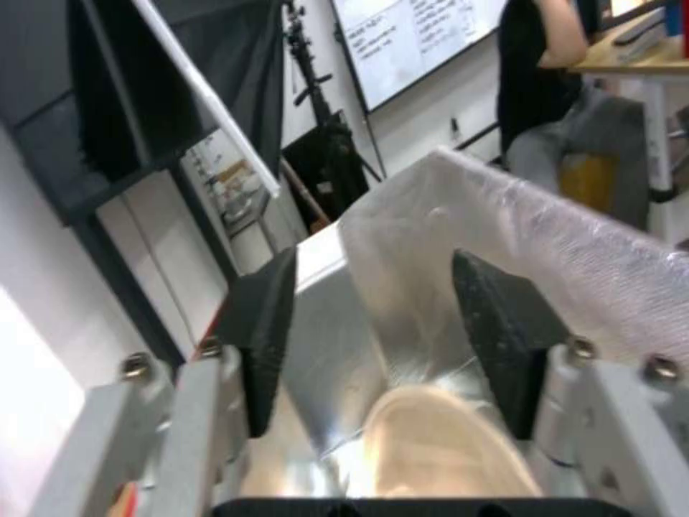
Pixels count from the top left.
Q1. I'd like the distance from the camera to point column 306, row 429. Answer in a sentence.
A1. The camera depth at point column 306, row 429 is 37.1cm.

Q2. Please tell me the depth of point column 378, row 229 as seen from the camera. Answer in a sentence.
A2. The photo places point column 378, row 229 at a depth of 34.5cm.

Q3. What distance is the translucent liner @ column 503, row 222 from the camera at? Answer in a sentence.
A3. Along the camera's viewing axis, the translucent liner @ column 503, row 222 is 24.4cm out.

